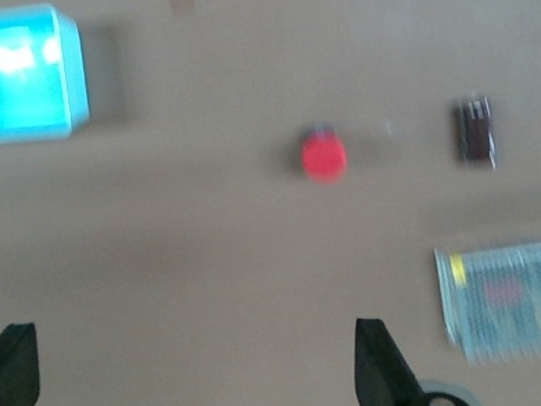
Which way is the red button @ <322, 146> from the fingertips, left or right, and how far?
0.089 m to the right
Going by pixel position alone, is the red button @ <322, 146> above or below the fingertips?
above
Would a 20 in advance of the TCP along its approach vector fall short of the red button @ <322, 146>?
no
